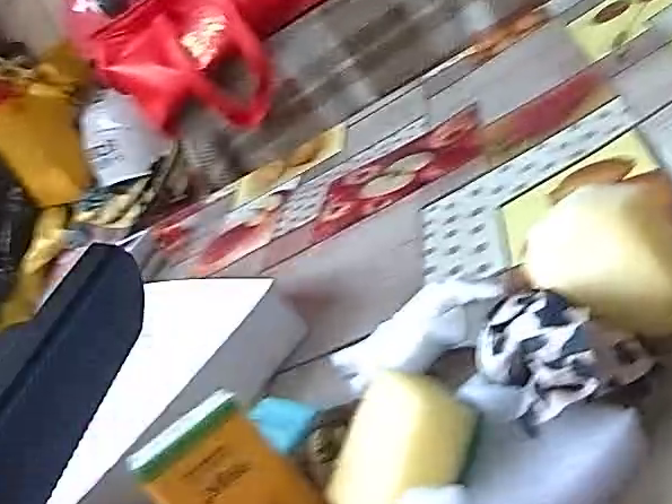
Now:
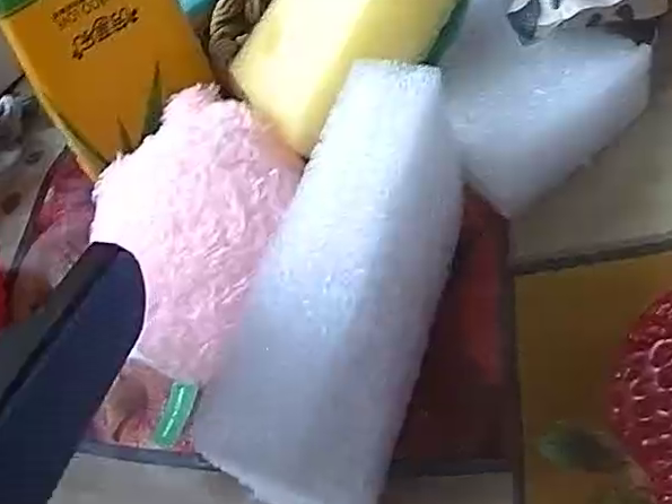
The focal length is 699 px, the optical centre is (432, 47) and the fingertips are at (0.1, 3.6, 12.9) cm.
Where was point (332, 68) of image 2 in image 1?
[392, 494]
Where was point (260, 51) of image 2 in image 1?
[341, 483]
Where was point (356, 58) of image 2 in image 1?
[406, 487]
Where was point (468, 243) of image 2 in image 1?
out of view
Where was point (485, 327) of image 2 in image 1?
out of view
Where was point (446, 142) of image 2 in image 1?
out of view
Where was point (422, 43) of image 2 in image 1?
[456, 461]
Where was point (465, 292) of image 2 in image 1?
out of view
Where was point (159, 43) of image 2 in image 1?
[269, 483]
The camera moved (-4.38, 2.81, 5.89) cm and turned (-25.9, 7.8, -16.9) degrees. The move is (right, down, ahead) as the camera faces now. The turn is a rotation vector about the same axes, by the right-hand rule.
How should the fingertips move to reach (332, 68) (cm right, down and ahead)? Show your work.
In image 1: (392, 494)
Lens distortion: too large to triangulate
Depth: about 16.3 cm
Right of the camera = (x - centre x) * depth / focal length = (332 - 432) * 16.3 / 699 = -2.3 cm
Down from the camera = (y - centre y) * depth / focal length = (68 - 47) * 16.3 / 699 = 0.5 cm
Offset = (right, down, depth) - fingertips = (-2.3, 0.5, 16.3) - (0.1, 3.6, 12.9) = (-2.4, -3.1, 3.4) cm
If I closed now, would that point be between the fingertips? no
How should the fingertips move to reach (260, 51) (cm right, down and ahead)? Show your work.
In image 1: (341, 483)
Lens distortion: too large to triangulate
Depth: about 18.2 cm
Right of the camera = (x - centre x) * depth / focal length = (260 - 432) * 18.2 / 699 = -4.5 cm
Down from the camera = (y - centre y) * depth / focal length = (51 - 47) * 18.2 / 699 = 0.1 cm
Offset = (right, down, depth) - fingertips = (-4.5, 0.1, 18.2) - (0.1, 3.6, 12.9) = (-4.6, -3.5, 5.3) cm
If I closed now, would that point be between the fingertips? no
